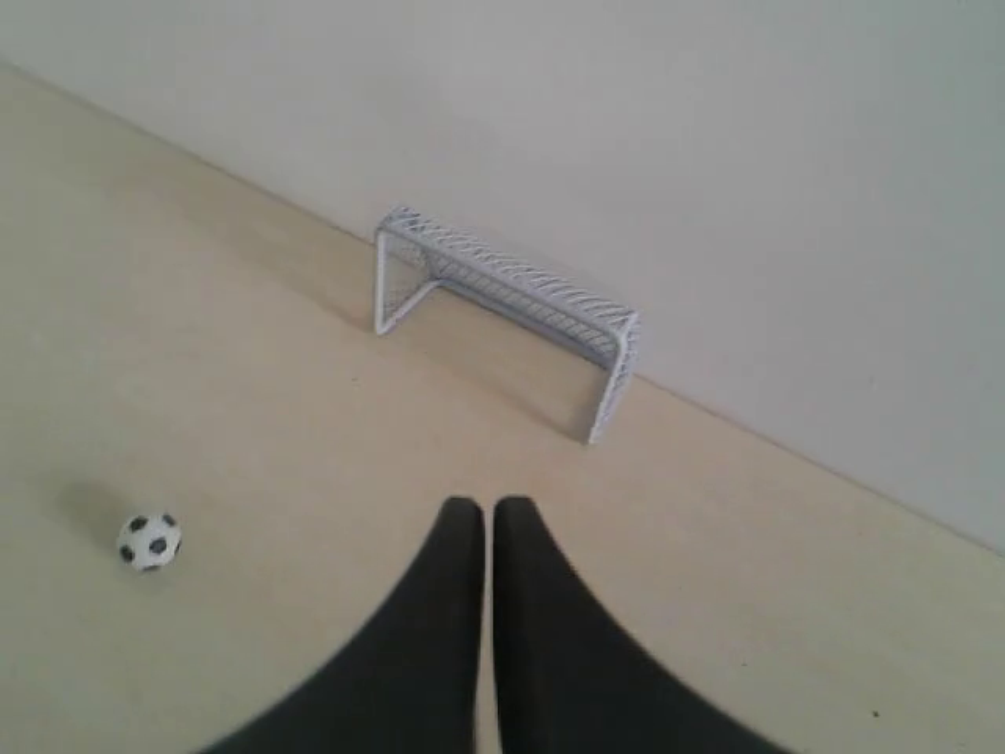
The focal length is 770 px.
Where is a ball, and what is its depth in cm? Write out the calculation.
Location: (148, 542)
Edge pixels: (147, 515), (151, 571)
Apparent span = sqrt((151 - 147)^2 + (571 - 515)^2) = 56 px
Actual span: about 3.4 cm
Distance from the camera = focal length * actual span / apparent span = 770 * 3.4 / 56 = 46.8 cm
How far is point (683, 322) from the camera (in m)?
0.59
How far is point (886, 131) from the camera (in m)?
0.43
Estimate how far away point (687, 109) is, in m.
0.48
